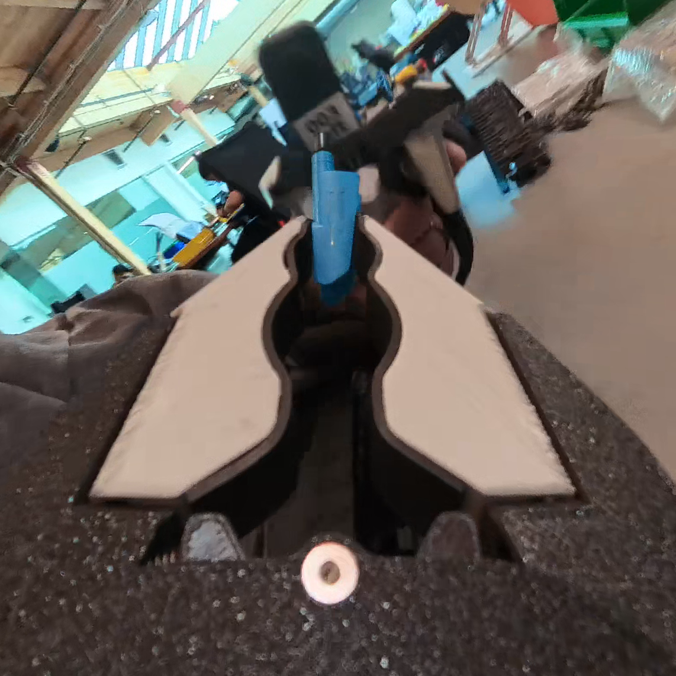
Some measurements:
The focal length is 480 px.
> Which of the two, the spot at (301, 301) or the grey table near (659, 408), is further from the camera?
A) the spot at (301, 301)
B) the grey table near (659, 408)
B) the grey table near (659, 408)
> the depth at the spot at (212, 518)?
A) 4 centimeters
B) 3 centimeters
C) 2 centimeters
D) 6 centimeters
D) 6 centimeters
> The spot at (403, 105) and the spot at (373, 192): which of them is farther from the lens?
A) the spot at (373, 192)
B) the spot at (403, 105)
A) the spot at (373, 192)
